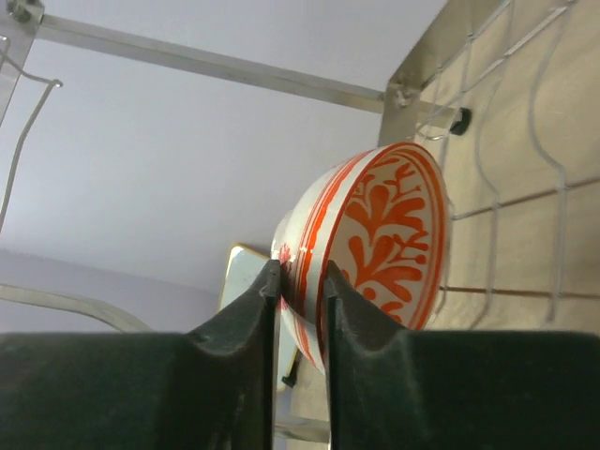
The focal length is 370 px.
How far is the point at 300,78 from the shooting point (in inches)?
11.22

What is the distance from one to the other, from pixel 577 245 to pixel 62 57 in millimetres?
588

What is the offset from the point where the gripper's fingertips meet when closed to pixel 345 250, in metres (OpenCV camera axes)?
(0.021, -0.005, 0.035)

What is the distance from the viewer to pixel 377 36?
40.1cm

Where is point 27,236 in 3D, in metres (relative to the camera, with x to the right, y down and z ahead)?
(-0.643, 0.016, 0.838)

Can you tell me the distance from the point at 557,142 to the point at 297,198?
467mm

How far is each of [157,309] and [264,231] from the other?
1.296 ft

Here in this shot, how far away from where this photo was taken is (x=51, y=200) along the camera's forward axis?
718mm

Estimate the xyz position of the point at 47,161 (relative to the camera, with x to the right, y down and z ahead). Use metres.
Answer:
(-0.450, -0.119, 0.632)

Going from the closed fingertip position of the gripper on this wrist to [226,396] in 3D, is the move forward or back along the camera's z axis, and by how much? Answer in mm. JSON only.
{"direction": "back", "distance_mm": 94}

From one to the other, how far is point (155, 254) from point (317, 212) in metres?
0.80

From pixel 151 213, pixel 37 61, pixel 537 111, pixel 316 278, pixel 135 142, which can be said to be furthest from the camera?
pixel 151 213

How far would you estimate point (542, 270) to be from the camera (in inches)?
7.84

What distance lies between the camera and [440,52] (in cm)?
24.9

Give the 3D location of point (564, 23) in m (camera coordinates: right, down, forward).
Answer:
(0.155, -0.124, 0.218)

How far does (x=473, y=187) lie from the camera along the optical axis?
0.918 feet

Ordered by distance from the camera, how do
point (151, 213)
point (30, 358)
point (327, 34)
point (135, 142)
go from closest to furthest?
point (30, 358), point (327, 34), point (135, 142), point (151, 213)

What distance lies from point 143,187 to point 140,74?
235 millimetres

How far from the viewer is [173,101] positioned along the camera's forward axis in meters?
0.51

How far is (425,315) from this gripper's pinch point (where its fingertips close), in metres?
0.08

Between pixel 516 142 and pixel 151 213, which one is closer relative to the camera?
pixel 516 142

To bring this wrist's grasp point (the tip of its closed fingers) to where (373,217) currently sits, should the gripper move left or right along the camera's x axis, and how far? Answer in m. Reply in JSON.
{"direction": "right", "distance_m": 0.036}

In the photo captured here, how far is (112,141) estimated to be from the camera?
1.921 feet

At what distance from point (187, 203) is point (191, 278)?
29.9cm

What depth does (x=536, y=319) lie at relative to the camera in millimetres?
196

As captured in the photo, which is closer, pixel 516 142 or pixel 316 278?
pixel 316 278

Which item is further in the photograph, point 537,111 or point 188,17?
point 188,17
